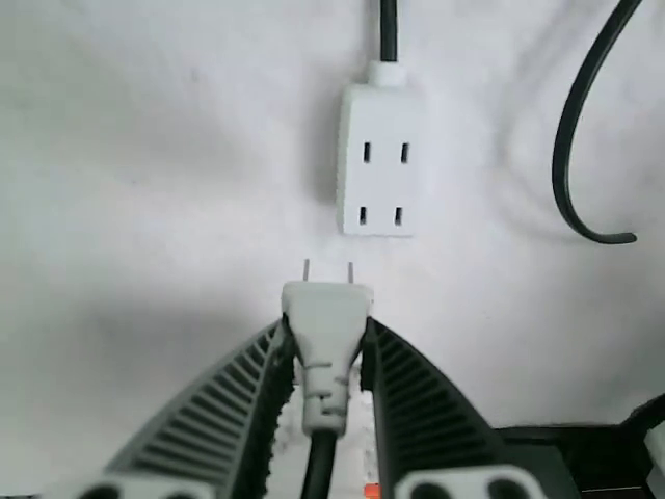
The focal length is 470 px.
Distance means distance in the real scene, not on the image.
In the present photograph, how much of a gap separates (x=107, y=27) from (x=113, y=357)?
0.475 feet

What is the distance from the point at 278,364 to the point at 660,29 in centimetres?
15.7

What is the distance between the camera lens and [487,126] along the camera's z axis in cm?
16.4

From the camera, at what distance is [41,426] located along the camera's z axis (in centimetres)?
24.9

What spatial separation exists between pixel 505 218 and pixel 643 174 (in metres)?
0.051

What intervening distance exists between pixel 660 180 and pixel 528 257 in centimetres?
5.4

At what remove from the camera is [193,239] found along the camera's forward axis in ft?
0.619

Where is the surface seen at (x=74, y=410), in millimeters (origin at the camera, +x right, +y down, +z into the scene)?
(-133, 81, 242)

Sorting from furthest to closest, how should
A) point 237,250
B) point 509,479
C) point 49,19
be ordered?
1. point 237,250
2. point 49,19
3. point 509,479

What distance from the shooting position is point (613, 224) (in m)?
0.183

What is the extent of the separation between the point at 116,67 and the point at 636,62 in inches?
6.73

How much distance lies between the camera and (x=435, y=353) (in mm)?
217

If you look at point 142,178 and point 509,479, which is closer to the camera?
point 509,479

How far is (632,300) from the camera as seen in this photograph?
0.663 ft

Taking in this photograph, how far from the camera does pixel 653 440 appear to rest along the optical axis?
24.1 centimetres

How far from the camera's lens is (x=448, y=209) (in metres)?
0.180

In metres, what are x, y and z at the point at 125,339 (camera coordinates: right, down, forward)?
(-0.095, 0.040, 0.217)

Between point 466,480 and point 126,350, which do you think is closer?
point 466,480

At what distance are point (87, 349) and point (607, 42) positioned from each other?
23.7cm

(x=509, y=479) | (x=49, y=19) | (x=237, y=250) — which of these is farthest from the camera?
(x=237, y=250)

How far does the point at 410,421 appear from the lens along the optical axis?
0.303 feet

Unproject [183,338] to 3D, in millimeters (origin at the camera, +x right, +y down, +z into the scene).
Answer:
(-68, 39, 214)
